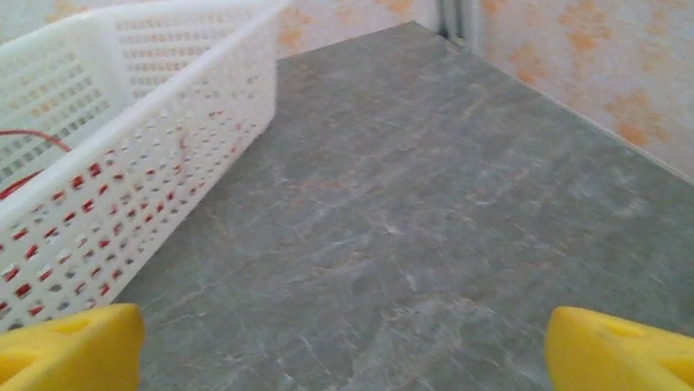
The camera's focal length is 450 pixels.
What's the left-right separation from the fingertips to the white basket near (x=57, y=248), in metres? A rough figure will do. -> 0.13 m left
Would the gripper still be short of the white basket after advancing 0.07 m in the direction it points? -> yes
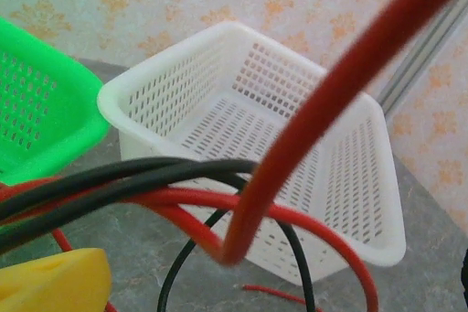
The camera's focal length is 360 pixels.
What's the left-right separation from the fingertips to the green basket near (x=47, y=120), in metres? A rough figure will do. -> 0.19 m left
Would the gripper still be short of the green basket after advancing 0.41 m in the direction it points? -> no
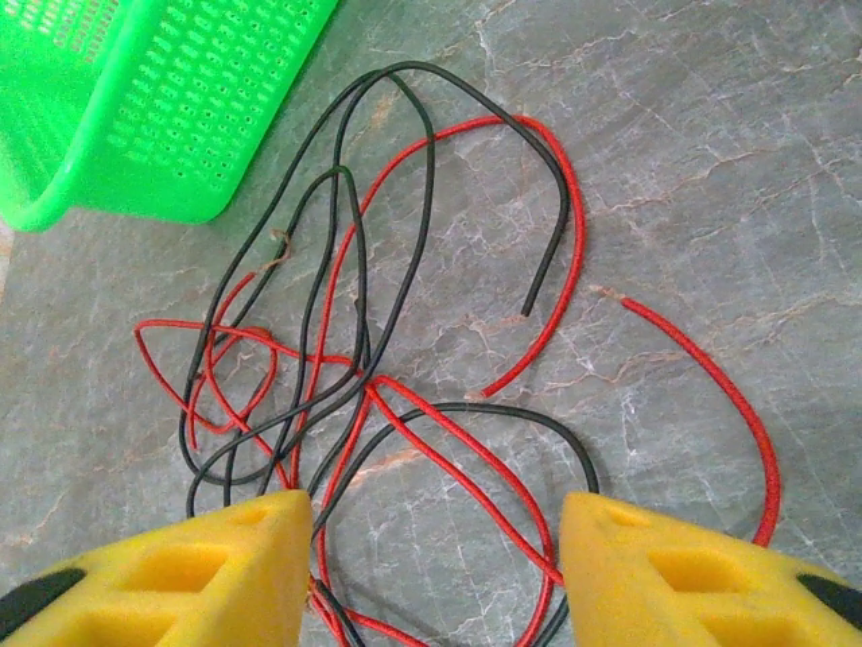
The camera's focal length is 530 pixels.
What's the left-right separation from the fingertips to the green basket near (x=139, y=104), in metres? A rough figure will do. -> 0.14 m left
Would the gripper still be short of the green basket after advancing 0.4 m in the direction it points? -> no
